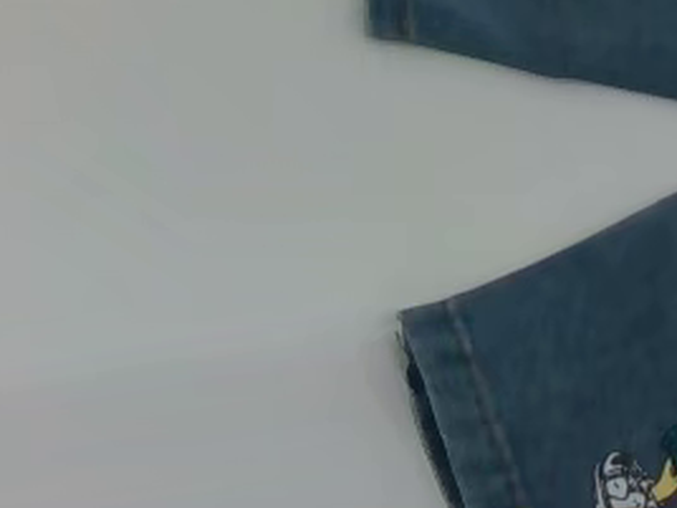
measured depth of the surface at (658, 122) (centimetres): 56.7
distance from camera to the surface at (205, 372) (centimetres): 50.7
depth at the surface at (241, 468) (centimetres): 48.6
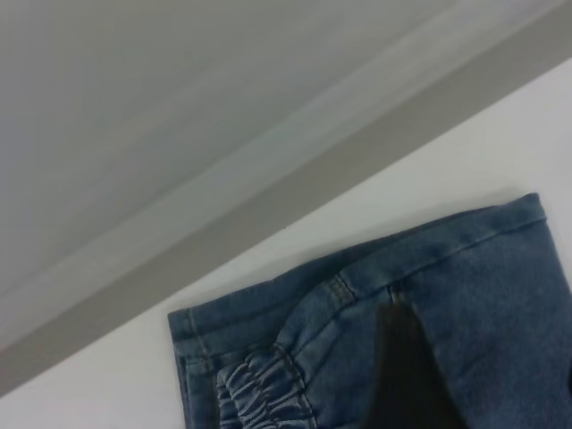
measured depth of the surface at (377, 272) (centimetres): 38.2
distance from camera to the surface at (121, 29) (centimetres): 43.6
depth at the pants at pixel (482, 285) (centimetres): 37.3
